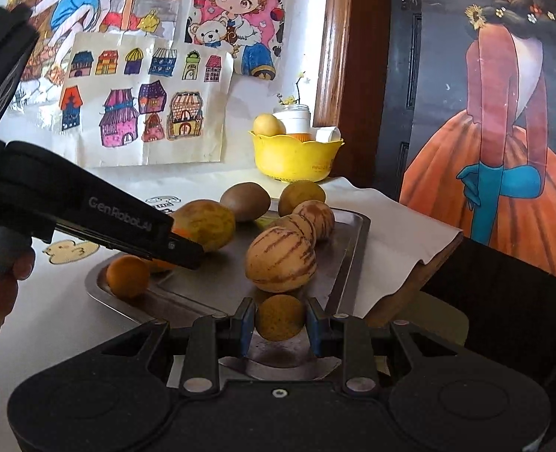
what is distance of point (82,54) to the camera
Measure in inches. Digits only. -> 12.7
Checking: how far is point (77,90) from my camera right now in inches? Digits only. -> 13.9
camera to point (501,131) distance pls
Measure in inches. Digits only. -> 20.5
